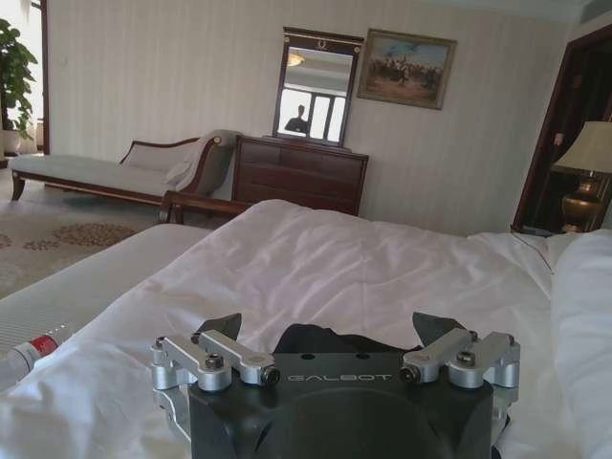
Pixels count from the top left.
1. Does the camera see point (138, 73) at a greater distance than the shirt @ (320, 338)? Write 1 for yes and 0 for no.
1
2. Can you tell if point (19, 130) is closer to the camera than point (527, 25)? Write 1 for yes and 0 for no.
0
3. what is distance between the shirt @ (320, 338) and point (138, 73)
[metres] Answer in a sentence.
That's roughly 3.84 m.
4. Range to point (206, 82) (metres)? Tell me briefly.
3.57 m.
